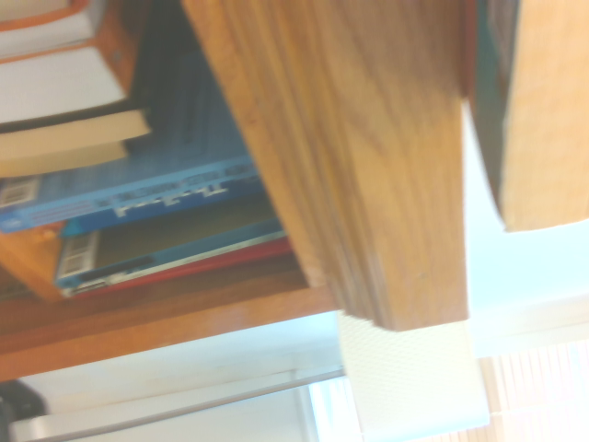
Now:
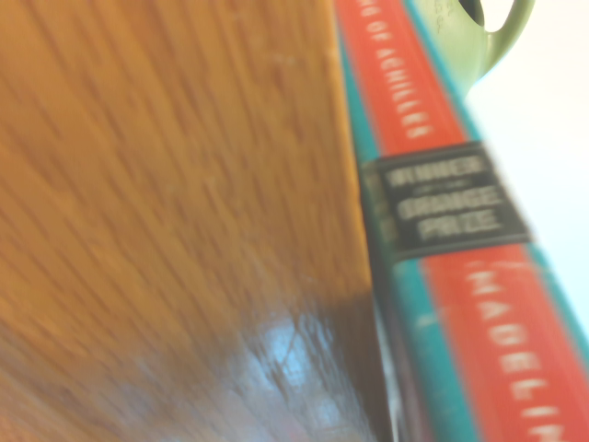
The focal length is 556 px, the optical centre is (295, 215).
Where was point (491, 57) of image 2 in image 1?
out of view
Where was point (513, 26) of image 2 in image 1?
out of view
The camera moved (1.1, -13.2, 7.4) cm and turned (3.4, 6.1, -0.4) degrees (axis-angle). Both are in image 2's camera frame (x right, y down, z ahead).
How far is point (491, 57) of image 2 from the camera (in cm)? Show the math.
In image 1: out of view, so can't triangulate
Depth ~ 48.1 cm
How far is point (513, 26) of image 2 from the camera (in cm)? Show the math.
In image 1: out of view, so can't triangulate
Depth ~ 46.6 cm
